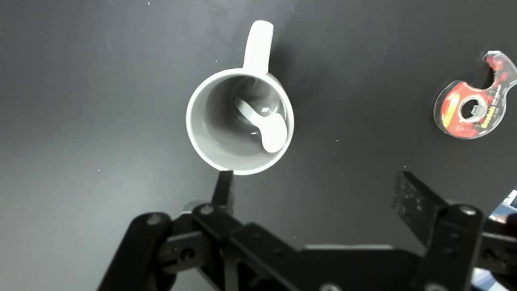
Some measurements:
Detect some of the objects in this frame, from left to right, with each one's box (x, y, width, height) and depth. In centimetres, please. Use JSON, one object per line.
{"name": "white mug", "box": [186, 21, 108, 154], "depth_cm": 27.2}
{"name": "white plastic spoon", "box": [235, 98, 53, 55], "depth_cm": 24.1}
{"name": "red tape dispenser", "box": [434, 51, 83, 88], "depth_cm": 32.0}

